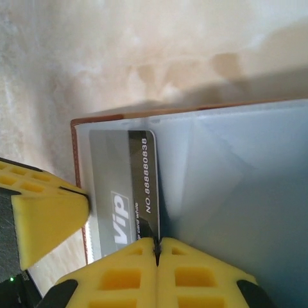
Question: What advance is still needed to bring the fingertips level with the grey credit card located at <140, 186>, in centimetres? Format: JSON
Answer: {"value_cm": 1.3}

